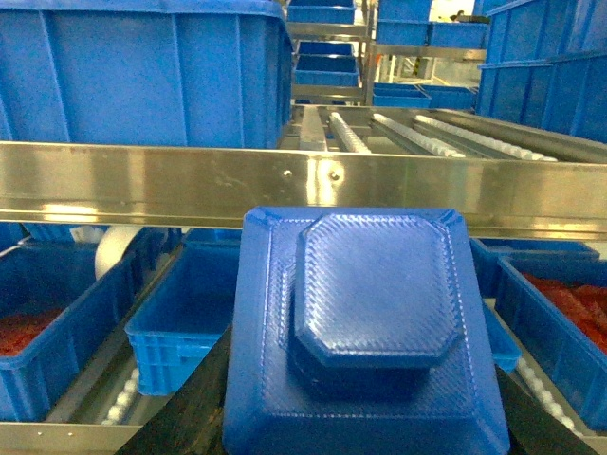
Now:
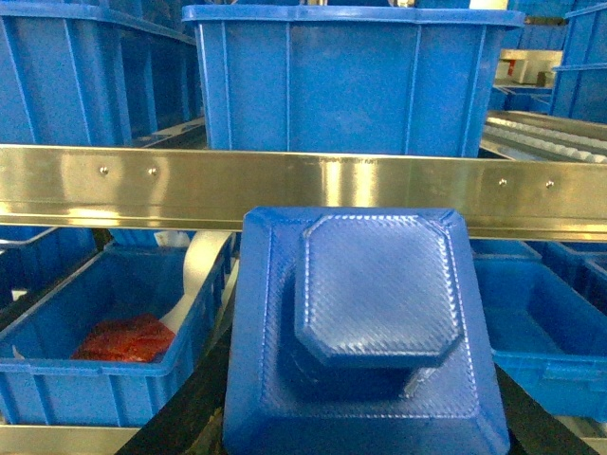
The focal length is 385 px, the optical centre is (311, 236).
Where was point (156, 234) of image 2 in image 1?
[71, 229]
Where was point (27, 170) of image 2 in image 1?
out of view
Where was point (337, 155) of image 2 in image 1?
[114, 146]
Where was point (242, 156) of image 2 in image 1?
[20, 147]
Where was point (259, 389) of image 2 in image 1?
on the gripper
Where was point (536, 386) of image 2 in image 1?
hidden
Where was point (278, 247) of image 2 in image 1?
moved
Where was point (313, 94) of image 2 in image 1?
[85, 84]
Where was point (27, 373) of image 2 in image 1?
out of view
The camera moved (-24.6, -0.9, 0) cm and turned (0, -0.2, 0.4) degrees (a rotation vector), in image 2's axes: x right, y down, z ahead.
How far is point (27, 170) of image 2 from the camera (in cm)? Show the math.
Same point in image 1: out of view, so can't triangulate
Estimated depth ≈ 43.5 cm
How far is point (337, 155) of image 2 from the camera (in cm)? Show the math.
Same point in image 1: (114, 146)
Lens distortion: small
Without the rotation = (114, 146) rotated by (0, 0.2, -0.4) degrees = (115, 148)
Shift in x = 115 − 337 = -222 px
Pixels from centre = 115 − 311 = -196 px
Depth = (focal length × move right − pixels from centre × move ahead) / shift = (385 × (-24.6) − (-196) × 0) / (-222) = (-9471 − 0) / (-222) = -9471 / (-222) = 42.7 cm
